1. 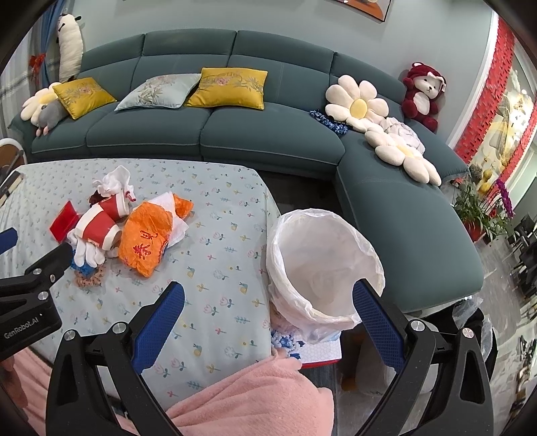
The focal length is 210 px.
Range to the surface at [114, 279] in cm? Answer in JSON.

{"estimate_cm": 29.2}

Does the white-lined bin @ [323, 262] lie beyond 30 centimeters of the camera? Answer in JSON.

{"estimate": true}

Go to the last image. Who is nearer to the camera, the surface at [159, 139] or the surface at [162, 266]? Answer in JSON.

{"estimate": "surface at [162, 266]"}

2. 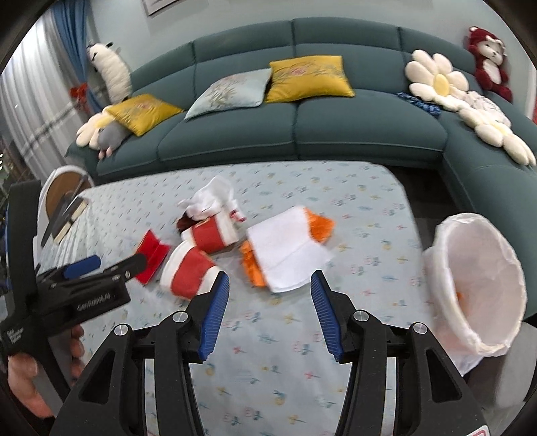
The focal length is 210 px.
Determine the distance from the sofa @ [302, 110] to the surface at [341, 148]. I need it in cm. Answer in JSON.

{"estimate_cm": 24.1}

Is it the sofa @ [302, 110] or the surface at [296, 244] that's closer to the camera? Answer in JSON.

{"estimate": "surface at [296, 244]"}

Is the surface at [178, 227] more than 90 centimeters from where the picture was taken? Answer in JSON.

{"estimate": false}

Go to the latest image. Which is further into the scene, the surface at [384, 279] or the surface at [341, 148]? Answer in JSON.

{"estimate": "surface at [341, 148]"}

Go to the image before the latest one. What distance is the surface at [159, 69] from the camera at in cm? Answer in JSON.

{"estimate_cm": 98.9}

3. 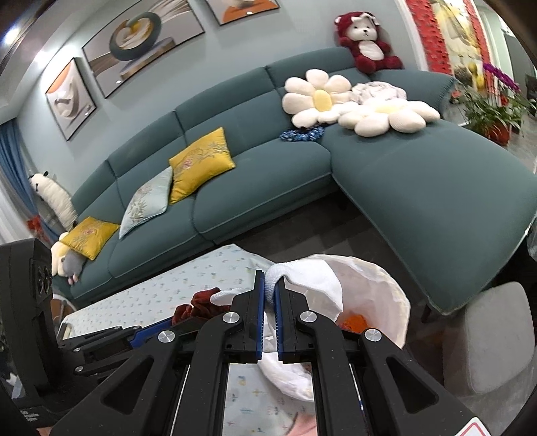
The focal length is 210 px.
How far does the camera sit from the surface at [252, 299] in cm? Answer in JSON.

{"estimate_cm": 9.4}

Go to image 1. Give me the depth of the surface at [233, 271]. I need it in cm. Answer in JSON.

{"estimate_cm": 36.3}

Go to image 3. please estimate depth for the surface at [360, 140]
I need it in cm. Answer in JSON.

{"estimate_cm": 76.4}

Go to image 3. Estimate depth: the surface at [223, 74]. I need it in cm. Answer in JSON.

{"estimate_cm": 120.1}

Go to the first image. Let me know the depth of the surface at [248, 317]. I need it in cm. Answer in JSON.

{"estimate_cm": 31.3}

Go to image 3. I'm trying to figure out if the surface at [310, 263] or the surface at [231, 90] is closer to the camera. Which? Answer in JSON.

{"estimate": "surface at [310, 263]"}

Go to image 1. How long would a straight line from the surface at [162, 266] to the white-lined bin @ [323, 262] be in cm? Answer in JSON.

{"estimate_cm": 40.0}

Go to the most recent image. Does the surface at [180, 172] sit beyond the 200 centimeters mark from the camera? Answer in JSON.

{"estimate": false}

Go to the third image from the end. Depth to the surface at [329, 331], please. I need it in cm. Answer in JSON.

{"estimate_cm": 35.5}

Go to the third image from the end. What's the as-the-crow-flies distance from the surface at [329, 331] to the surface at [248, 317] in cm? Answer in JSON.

{"estimate_cm": 16.7}

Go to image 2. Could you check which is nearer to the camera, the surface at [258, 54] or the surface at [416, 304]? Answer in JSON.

{"estimate": "surface at [416, 304]"}

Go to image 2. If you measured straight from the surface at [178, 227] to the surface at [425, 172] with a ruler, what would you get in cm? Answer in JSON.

{"estimate_cm": 125.0}

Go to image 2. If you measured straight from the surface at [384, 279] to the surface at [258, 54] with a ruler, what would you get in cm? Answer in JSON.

{"estimate_cm": 140.7}

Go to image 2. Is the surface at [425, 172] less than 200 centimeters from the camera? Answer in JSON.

{"estimate": true}

